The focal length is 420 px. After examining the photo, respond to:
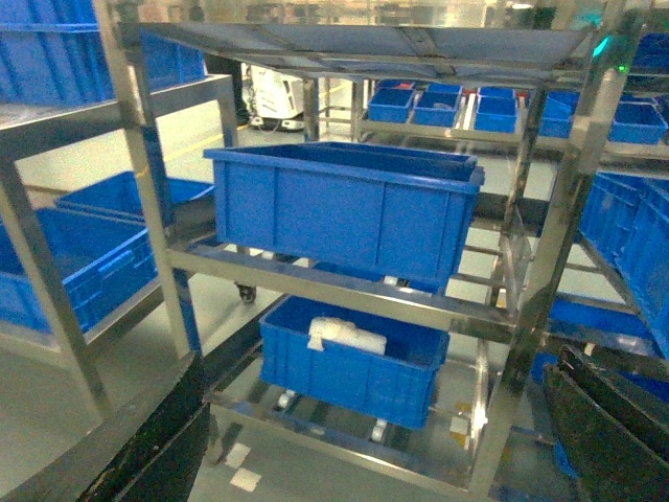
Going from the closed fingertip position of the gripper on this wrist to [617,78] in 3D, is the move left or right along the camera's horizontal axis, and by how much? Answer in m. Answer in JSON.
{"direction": "right", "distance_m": 0.275}

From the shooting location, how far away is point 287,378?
3.323 ft

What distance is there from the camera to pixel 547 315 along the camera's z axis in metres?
0.586

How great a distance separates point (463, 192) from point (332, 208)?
21.1cm

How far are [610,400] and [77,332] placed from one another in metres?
1.084

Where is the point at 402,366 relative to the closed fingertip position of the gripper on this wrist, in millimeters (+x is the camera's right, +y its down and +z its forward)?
(114, 198, 791)

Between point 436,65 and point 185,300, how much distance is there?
65.1 cm

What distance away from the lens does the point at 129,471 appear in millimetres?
69

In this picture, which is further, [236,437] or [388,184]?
[236,437]

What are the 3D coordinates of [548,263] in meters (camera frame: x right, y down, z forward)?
(0.266, 0.002, 0.551)

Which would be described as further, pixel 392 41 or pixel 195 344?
pixel 195 344

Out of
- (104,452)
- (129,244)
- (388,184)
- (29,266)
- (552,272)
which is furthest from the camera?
(129,244)

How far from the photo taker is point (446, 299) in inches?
26.33

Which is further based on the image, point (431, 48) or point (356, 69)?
point (356, 69)

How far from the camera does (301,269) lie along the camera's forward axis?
0.732 m

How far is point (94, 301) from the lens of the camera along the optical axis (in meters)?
1.013

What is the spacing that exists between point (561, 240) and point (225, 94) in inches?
45.23

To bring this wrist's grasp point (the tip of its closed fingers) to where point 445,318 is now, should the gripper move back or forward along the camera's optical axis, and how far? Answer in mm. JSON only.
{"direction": "forward", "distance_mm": 544}

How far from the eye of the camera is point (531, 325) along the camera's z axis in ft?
1.966

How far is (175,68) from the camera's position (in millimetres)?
1158

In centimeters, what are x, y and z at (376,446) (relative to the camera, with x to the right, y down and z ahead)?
(6.9, 39.5, 90.4)

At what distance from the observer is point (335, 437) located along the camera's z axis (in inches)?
36.07

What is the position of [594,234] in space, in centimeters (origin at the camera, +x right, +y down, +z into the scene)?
(60.2, -6.5, 101.5)

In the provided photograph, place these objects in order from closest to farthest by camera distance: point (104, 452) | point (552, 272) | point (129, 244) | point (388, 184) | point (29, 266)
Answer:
point (104, 452) < point (552, 272) < point (388, 184) < point (29, 266) < point (129, 244)

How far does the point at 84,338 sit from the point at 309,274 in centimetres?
60.7

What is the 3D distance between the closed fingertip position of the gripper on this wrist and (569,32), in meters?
0.496

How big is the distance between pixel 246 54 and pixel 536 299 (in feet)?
2.308
